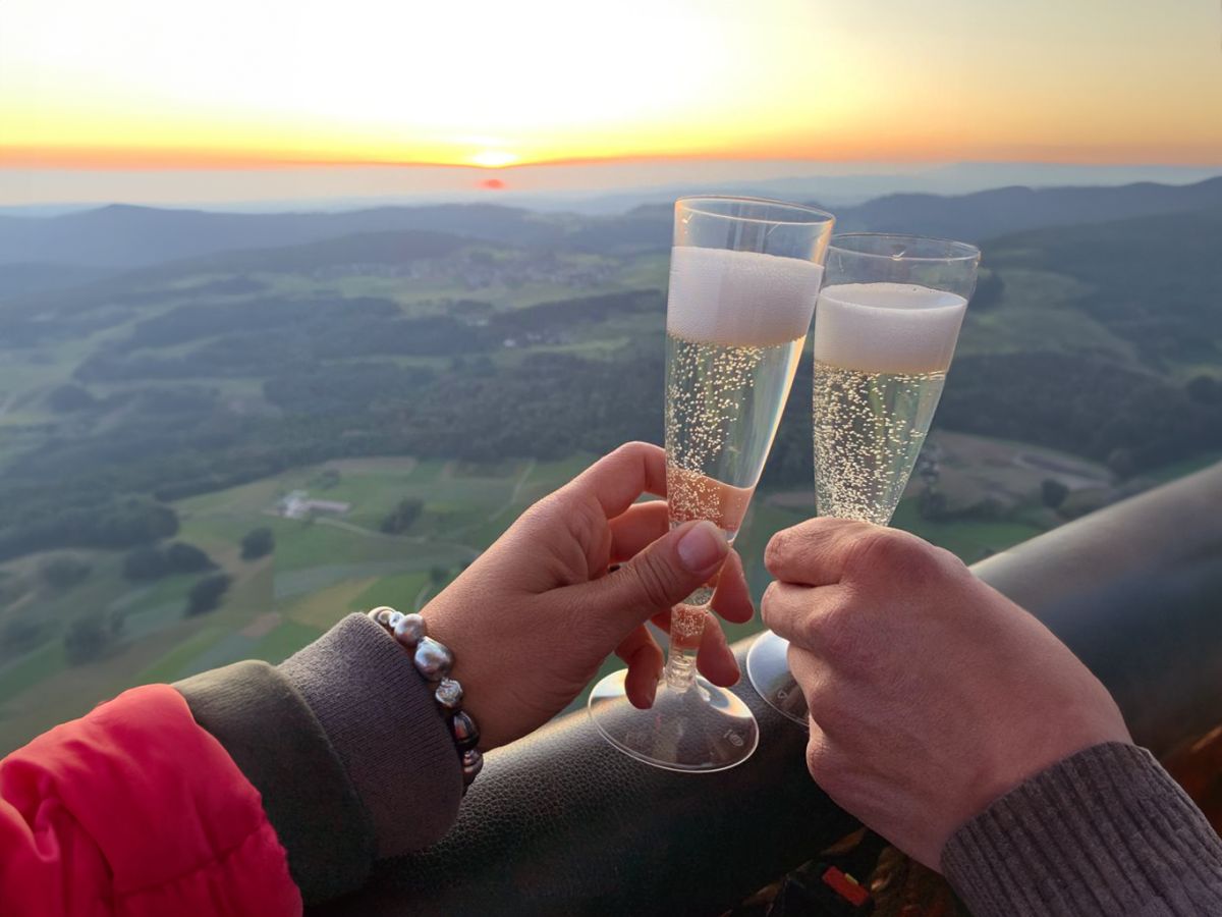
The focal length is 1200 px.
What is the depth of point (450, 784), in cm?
35.2
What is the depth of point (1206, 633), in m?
0.497
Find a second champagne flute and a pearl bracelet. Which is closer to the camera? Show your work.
Second champagne flute: at (721, 441), depth ≈ 40.2 cm
Pearl bracelet: at (438, 677), depth ≈ 36.5 cm
Compare the depths: 36.5 < 40.2
Answer: pearl bracelet
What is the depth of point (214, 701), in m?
0.329
